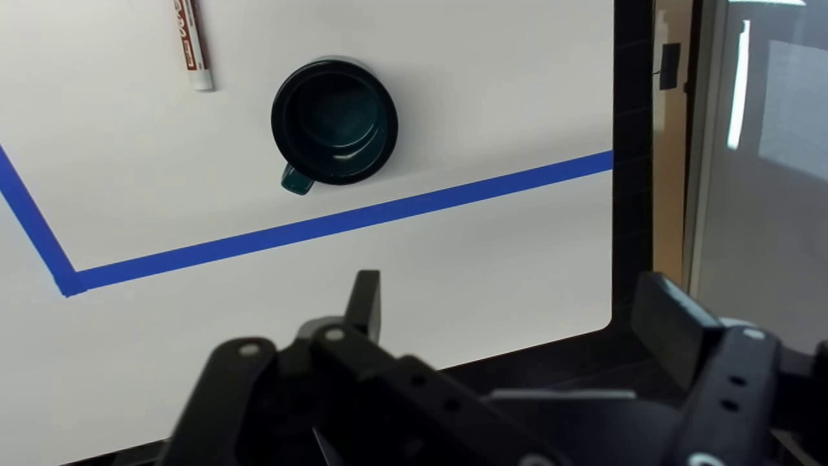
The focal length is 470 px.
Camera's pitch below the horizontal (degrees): 62
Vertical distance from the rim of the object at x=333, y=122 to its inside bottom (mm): 81
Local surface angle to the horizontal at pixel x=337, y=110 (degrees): 0
